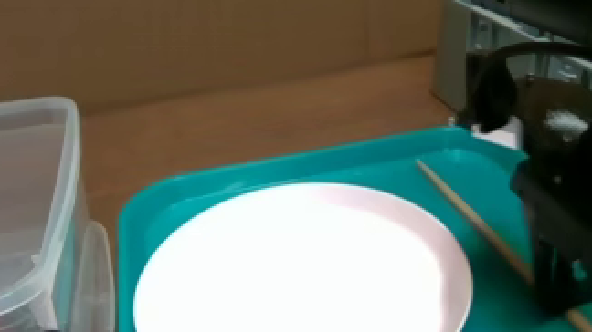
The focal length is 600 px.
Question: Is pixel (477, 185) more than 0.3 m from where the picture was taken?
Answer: yes

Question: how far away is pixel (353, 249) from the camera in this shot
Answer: Roughly 0.380 m.

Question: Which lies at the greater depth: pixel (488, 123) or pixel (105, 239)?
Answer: Pixel (105, 239).

